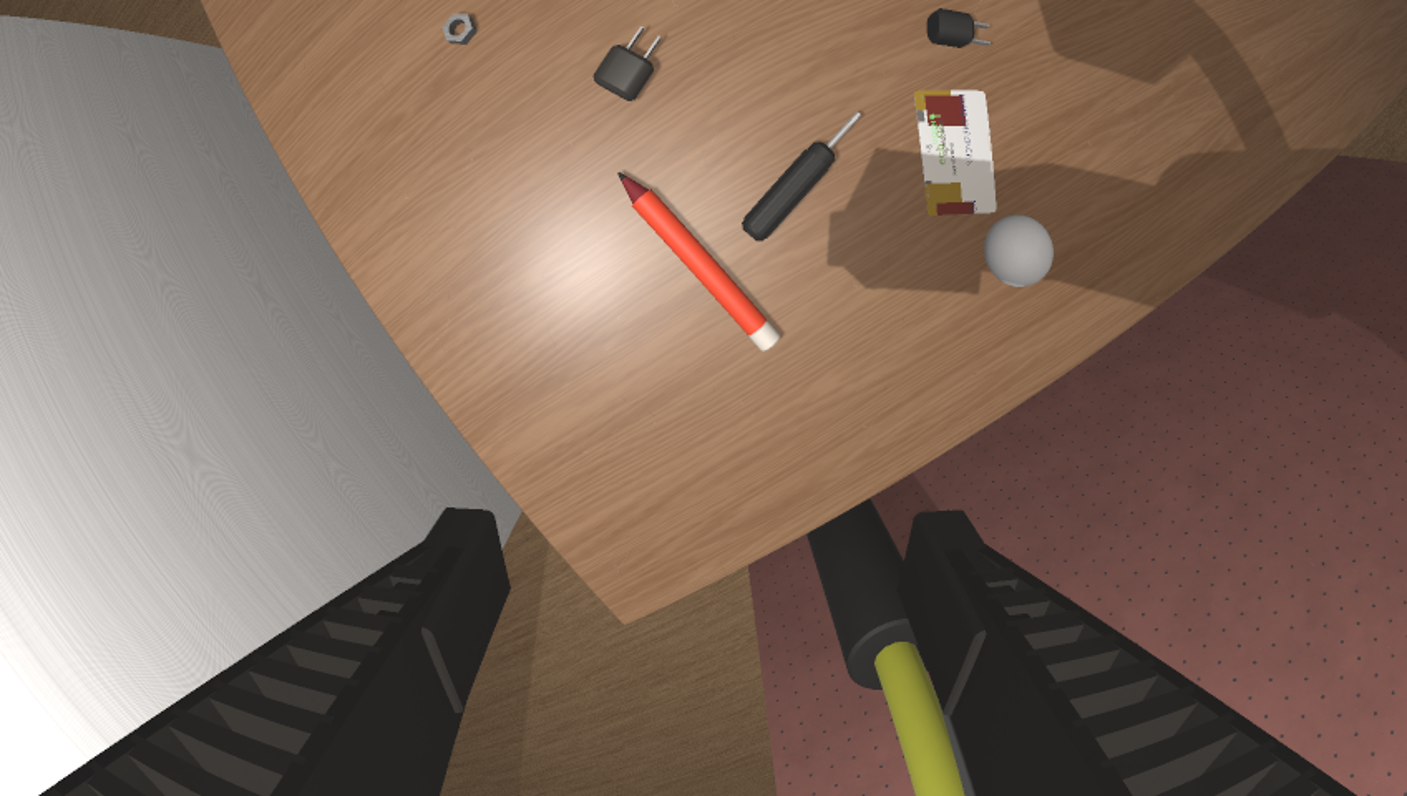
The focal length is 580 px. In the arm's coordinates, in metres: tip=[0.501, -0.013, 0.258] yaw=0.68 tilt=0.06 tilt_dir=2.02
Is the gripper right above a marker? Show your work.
Marker: pixel (701, 264)
Where the gripper would land: (698, 294)
Offset right in the picture: about 0.002 m
Offset up in the picture: about 0.022 m
Picture right, in the arm's axes = (cos(yaw), sin(yaw)) = (cos(0.68), sin(0.68)) = (0.778, 0.629)
Picture up, in the arm's axes = (-sin(yaw), cos(yaw)) = (-0.629, 0.778)
Move = offset right * picture right + offset up * picture up = 0.002 * (0.778, 0.629) + 0.022 * (-0.629, 0.778) = (-0.012, 0.018) m
New position = tip + move = (0.501, -0.013) + (-0.012, 0.018) = (0.489, 0.005) m
Length of the move = sqrt((-0.012)^2 + 0.018^2) = 0.022 m
Lined up (within 0.02 m)? 0.022 >= 0.02, so no
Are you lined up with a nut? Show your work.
Nut: pixel (455, 24)
Where the gripper would land: (698, 294)
Offset right in the picture: about -0.162 m
Offset up in the picture: about 0.191 m
Picture right, in the arm's axes = (cos(yaw), sin(yaw)) = (cos(0.68), sin(0.68)) = (0.778, 0.629)
Picture up, in the arm's axes = (-sin(yaw), cos(yaw)) = (-0.629, 0.778)
Move = offset right * picture right + offset up * picture up = -0.162 * (0.778, 0.629) + 0.191 * (-0.629, 0.778) = (-0.246, 0.047) m
New position = tip + move = (0.501, -0.013) + (-0.246, 0.047) = (0.255, 0.034) m
Length of the move = sqrt((-0.246)^2 + 0.047^2) = 0.250 m
Lined up (within 0.02 m)? 0.250 >= 0.02, so no
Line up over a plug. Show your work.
Plug: pixel (953, 29)
Where the gripper would land: (698, 294)
Offset right in the picture: about 0.158 m
Offset up in the picture: about 0.183 m
Picture right, in the arm's axes = (cos(yaw), sin(yaw)) = (cos(0.68), sin(0.68)) = (0.778, 0.629)
Picture up, in the arm's axes = (-sin(yaw), cos(yaw)) = (-0.629, 0.778)
Move = offset right * picture right + offset up * picture up = 0.158 * (0.778, 0.629) + 0.183 * (-0.629, 0.778) = (0.008, 0.242) m
New position = tip + move = (0.501, -0.013) + (0.008, 0.242) = (0.509, 0.229) m
Length of the move = sqrt(0.008^2 + 0.242^2) = 0.242 m
Lined up before the move (within 0.02 m)? 0.242 >= 0.02, so no
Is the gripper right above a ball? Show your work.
Ball: pixel (1019, 251)
Where the gripper would land: (698, 294)
Offset right in the picture: about 0.200 m
Offset up in the picture: about 0.043 m
Picture right, in the arm's axes = (cos(yaw), sin(yaw)) = (cos(0.68), sin(0.68)) = (0.778, 0.629)
Picture up, in the arm's axes = (-sin(yaw), cos(yaw)) = (-0.629, 0.778)
Move = offset right * picture right + offset up * picture up = 0.200 * (0.778, 0.629) + 0.043 * (-0.629, 0.778) = (0.129, 0.159) m
New position = tip + move = (0.501, -0.013) + (0.129, 0.159) = (0.630, 0.146) m
Length of the move = sqrt(0.129^2 + 0.159^2) = 0.205 m
Lined up (within 0.02 m)? 0.205 >= 0.02, so no
